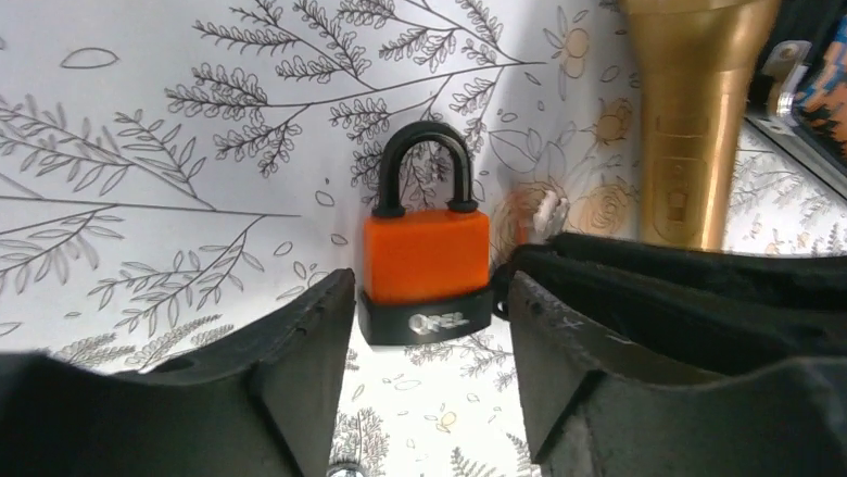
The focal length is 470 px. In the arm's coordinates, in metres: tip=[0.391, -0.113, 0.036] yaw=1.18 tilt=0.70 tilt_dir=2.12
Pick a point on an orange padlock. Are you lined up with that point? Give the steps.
Orange padlock: pixel (424, 254)
Going straight down, the gripper lands at: (428, 279)
Offset right in the picture ~ -0.001 m
Offset up in the picture ~ 0.008 m
Picture right, in the arm's axes = (cos(yaw), sin(yaw)) = (cos(1.18), sin(1.18)) = (0.381, 0.925)
Picture up, in the arm's axes = (-sin(yaw), cos(yaw)) = (-0.925, 0.381)
Move = offset right * picture right + offset up * picture up = -0.001 * (0.381, 0.925) + 0.008 * (-0.925, 0.381) = (-0.008, 0.002) m
Target = tip + move = (0.391, -0.113) + (-0.008, 0.002) = (0.383, -0.111) m
Length of the move = sqrt((-0.008)**2 + 0.002**2) = 0.008 m
Lined up (within 0.02 m)? 0.008 < 0.02, so yes
